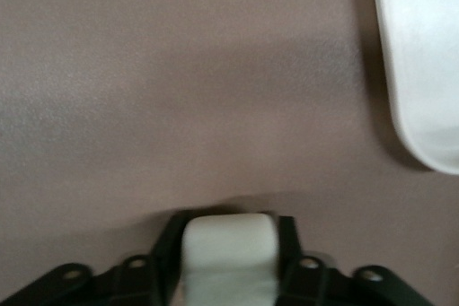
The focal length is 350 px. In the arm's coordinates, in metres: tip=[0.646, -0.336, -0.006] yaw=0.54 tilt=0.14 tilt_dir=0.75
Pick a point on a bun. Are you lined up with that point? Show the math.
Bun: pixel (230, 252)
Where the gripper would land: (231, 248)
Gap right in the picture ≈ -0.003 m
Gap up in the picture ≈ 0.016 m
Picture right, in the arm's axes = (cos(yaw), sin(yaw)) = (cos(0.54), sin(0.54)) = (0.858, 0.514)
Picture up, in the arm's axes = (-sin(yaw), cos(yaw)) = (-0.514, 0.858)
Move = gap right × picture right + gap up × picture up = -0.003 × (0.858, 0.514) + 0.016 × (-0.514, 0.858) = (-0.011, 0.012) m
Goal = tip + move = (0.646, -0.336) + (-0.011, 0.012) = (0.635, -0.324) m
Length of the move = √((-0.011)² + 0.012²) = 0.016 m
Lined up (within 0.02 m)? 0.016 < 0.02, so yes
